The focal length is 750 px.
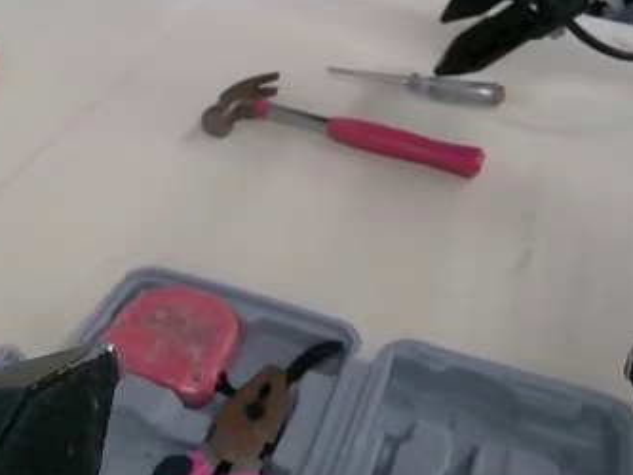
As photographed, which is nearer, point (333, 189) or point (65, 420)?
point (65, 420)

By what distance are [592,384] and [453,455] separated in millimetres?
94

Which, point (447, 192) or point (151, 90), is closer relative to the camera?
point (447, 192)

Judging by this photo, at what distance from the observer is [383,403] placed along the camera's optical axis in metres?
0.32

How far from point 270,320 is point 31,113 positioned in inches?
10.28

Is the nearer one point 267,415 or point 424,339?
point 267,415

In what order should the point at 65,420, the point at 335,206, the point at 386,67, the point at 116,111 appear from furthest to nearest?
the point at 386,67, the point at 116,111, the point at 335,206, the point at 65,420

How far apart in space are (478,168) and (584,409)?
19.9 centimetres

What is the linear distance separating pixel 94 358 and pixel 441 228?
1.216 ft

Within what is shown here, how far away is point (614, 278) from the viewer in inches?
16.61

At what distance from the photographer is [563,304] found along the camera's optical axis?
1.310 feet

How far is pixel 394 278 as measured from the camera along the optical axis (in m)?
0.40

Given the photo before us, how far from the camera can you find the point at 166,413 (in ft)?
1.01

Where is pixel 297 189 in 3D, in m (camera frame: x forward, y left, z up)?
(0.462, 0.010, 0.029)

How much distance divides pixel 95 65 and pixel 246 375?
325 millimetres

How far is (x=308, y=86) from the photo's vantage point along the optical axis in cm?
56.0

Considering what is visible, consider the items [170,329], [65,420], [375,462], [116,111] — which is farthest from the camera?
[116,111]

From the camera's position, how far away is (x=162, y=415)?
1.009 ft

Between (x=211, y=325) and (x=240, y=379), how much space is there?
2.8 centimetres

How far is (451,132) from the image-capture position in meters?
0.53

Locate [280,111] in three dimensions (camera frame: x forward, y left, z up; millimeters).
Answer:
(516, 23, 85)

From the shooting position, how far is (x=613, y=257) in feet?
1.44

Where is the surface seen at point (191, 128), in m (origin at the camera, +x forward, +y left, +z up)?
(0.507, 0.083, 0.072)
